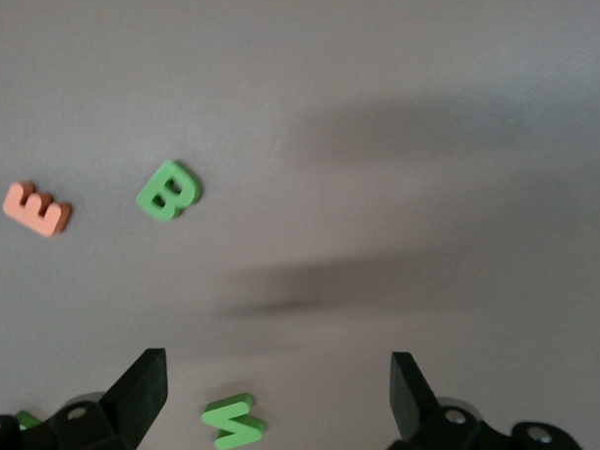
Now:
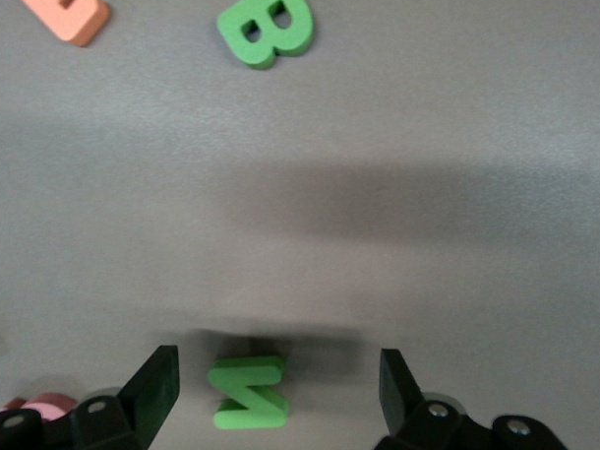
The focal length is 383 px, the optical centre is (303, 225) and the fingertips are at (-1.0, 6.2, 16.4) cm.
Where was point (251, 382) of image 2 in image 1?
[231, 415]
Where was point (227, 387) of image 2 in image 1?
[216, 422]
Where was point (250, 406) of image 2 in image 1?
[235, 431]
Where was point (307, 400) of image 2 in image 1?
[275, 418]
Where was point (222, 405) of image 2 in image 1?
[218, 435]
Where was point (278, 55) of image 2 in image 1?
[181, 210]
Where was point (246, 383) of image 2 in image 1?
[228, 417]
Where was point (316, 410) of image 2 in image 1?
[282, 423]
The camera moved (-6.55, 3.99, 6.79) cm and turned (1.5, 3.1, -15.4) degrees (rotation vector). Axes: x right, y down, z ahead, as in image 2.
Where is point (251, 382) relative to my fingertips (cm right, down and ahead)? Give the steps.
Match in image 1: (231, 415)
Lens distortion: small
With the camera's turn undone = (231, 415) rotated by (-1.5, -3.1, 15.4) degrees = (158, 401)
Parallax in x = 158 - 251 = -93 px
Pixels from centre = 158 - 303 = -145 px
Depth = (focal length · move right - pixels from centre · move ahead) / parallax = (383 · (-6.55) - (-145) · 6.79) / (-93) = (-2508.65 - (-984.55)) / (-93) = -1524.1 / (-93) = 16.4 cm
Right of the camera = (x - centre x) · depth / focal length = (251 - 303) · 16.4 / 383 = -2.2 cm
Down from the camera = (y - centre y) · depth / focal length = (382 - 225) · 16.4 / 383 = 6.7 cm
Offset = (right, down, depth) - fingertips = (-2.2, 6.7, 16.4) - (-1.0, 6.2, 16.4) = (-1.2, 0.5, 0.0) cm
Is that point where the fingertips would close? yes
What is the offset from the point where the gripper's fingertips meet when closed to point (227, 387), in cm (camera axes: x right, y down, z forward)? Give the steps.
Match in image 1: (216, 422)
Lens distortion: small
With the camera's turn undone = (216, 422) rotated by (-1.5, -3.1, 15.4) degrees = (140, 404)
Parallax in x = 140 - 227 = -87 px
Pixels from centre = 140 - 303 = -163 px
Depth = (focal length · move right - pixels from centre · move ahead) / parallax = (383 · (-6.55) - (-163) · 6.79) / (-87) = (-2508.65 - (-1106.77)) / (-87) = -1401.88 / (-87) = 16.1 cm
Right of the camera = (x - centre x) · depth / focal length = (227 - 303) · 16.1 / 383 = -3.2 cm
Down from the camera = (y - centre y) · depth / focal length = (387 - 225) · 16.1 / 383 = 6.8 cm
Offset = (right, down, depth) - fingertips = (-3.2, 6.8, 16.1) - (-1.0, 6.2, 16.4) = (-2.2, 0.6, -0.3) cm
Is that point where the fingertips would close? maybe
